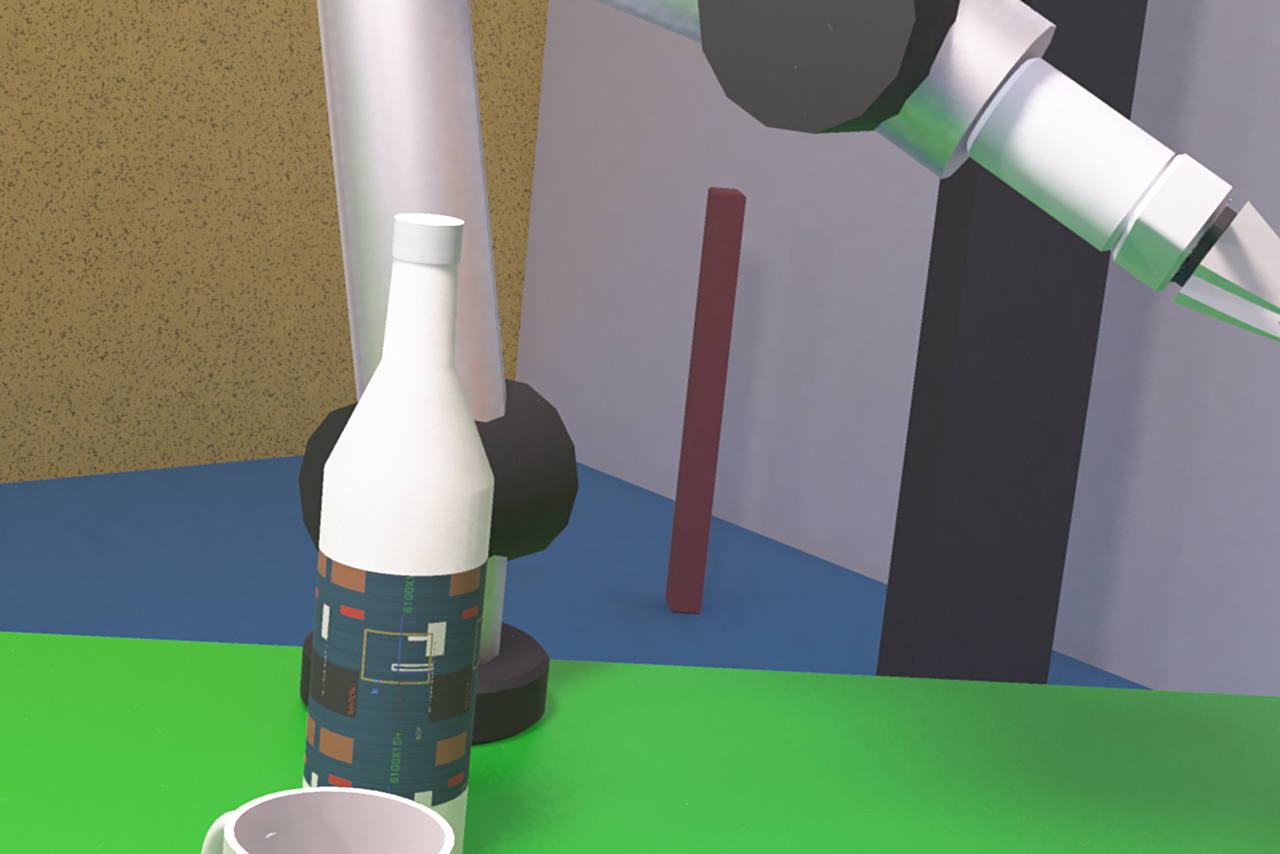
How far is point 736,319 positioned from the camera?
4.134m

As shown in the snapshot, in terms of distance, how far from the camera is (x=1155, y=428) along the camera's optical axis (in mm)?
3429

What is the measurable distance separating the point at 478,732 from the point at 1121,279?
2.459 metres

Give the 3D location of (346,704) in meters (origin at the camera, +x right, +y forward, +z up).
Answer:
(-0.130, 0.984, -0.123)

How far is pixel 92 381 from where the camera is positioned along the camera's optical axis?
4.028m

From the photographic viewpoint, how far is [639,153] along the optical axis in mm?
4310

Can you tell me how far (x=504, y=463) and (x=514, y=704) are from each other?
0.131 meters

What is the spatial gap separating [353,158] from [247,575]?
2495 millimetres

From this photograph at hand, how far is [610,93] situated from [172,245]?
0.912 meters

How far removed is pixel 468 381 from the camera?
1.171 metres

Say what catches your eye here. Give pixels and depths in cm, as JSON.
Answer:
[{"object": "bottle", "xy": [404, 555], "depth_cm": 96.4}]

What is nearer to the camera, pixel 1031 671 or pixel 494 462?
pixel 494 462

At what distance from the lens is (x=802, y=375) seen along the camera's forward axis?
4.011 m

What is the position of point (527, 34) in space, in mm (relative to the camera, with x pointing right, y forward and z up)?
(-227, 4475, 793)

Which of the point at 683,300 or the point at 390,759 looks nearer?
the point at 390,759

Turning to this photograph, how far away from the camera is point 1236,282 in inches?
35.19

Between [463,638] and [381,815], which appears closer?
[381,815]

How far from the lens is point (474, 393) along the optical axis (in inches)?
46.20
